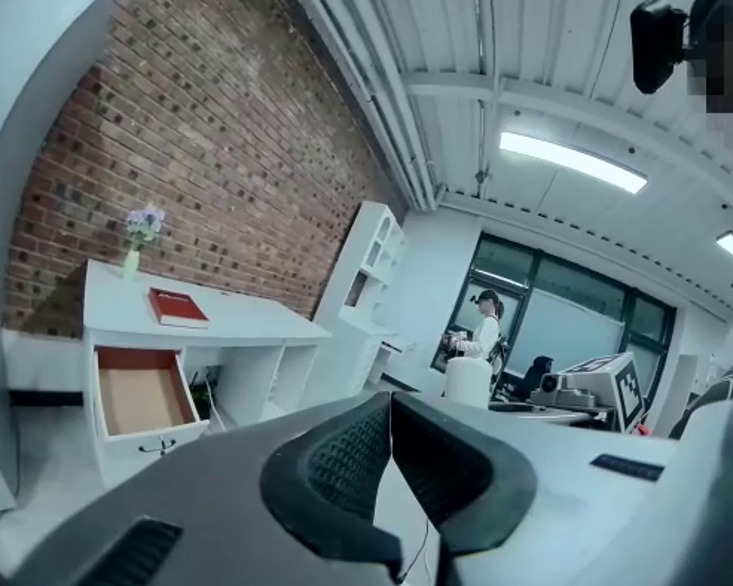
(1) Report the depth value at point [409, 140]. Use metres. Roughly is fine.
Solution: 1.98 m
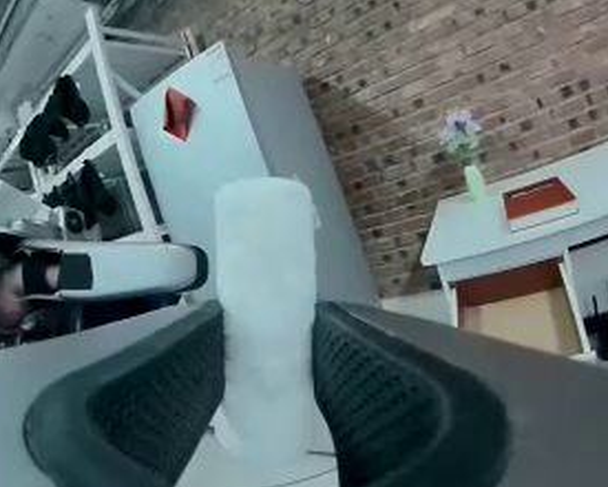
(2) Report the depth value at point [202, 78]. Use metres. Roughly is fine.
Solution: 0.96 m
